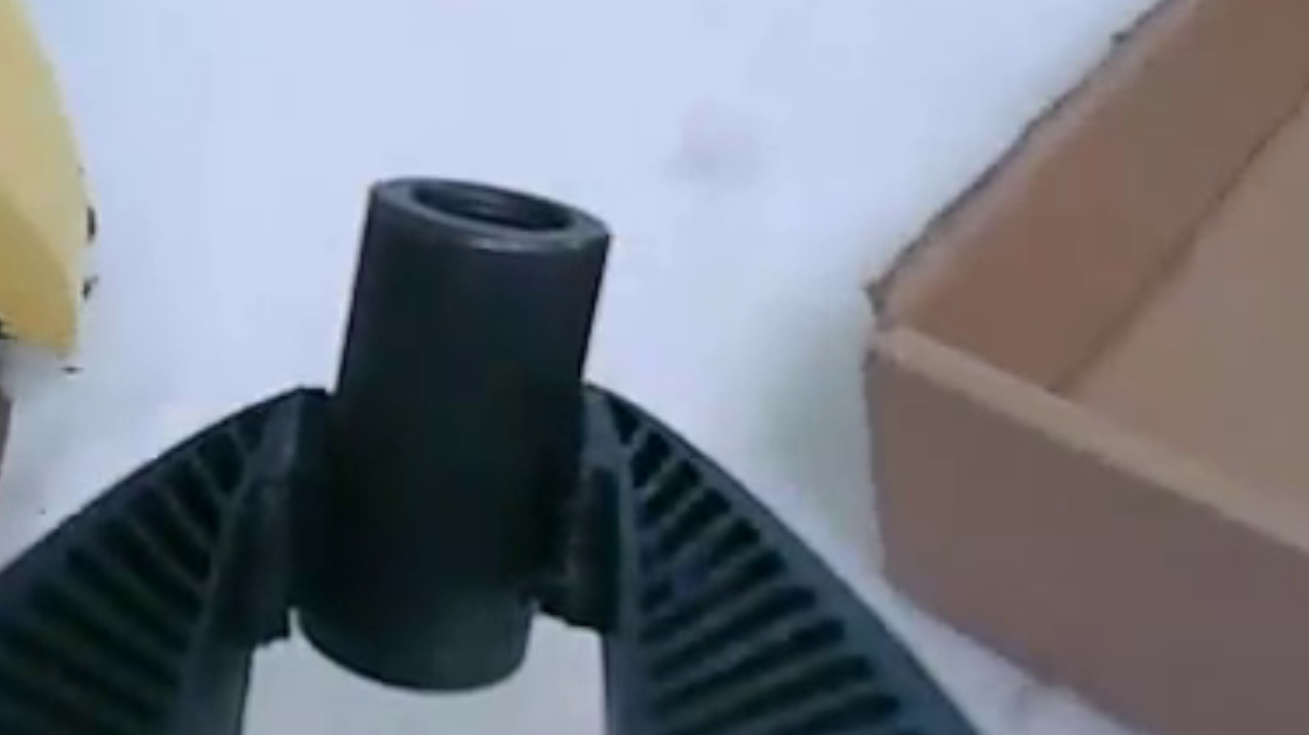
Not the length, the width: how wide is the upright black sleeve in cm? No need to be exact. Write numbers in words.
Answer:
two centimetres
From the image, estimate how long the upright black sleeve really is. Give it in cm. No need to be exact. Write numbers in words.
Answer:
four centimetres
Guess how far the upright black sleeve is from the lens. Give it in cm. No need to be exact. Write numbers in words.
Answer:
twelve centimetres
